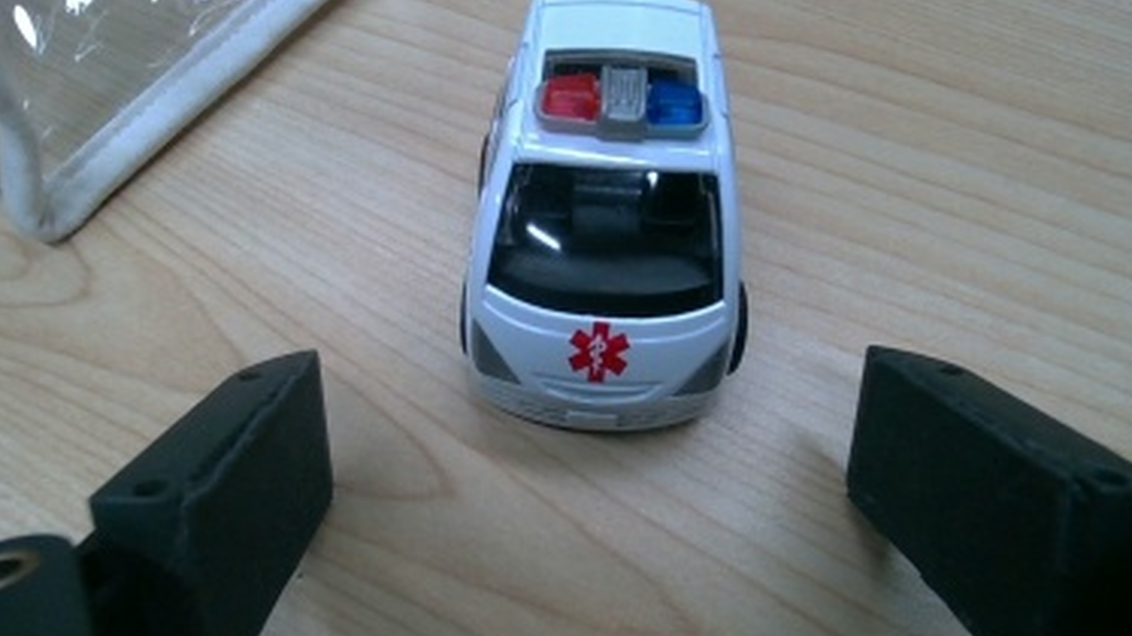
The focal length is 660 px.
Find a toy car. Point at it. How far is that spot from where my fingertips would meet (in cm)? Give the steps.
Where the fingertips would meet: at (586, 374), depth ~ 11.2 cm
Toy car: at (603, 292), depth ~ 9.0 cm
Ahead = object depth - fingertip depth = 9.0 - 11.2 = -2.2 cm
Right of the fingertips ~ 0.1 cm
Down from the fingertips ~ -1.2 cm
Straight-line distance = sqrt(ahead**2 + right**2 + down**2) = sqrt((-2.2)**2 + 0.1**2 + (-1.2)**2) = 2.5 cm
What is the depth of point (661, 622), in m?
0.093
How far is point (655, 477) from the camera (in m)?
0.103
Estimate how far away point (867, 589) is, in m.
0.095
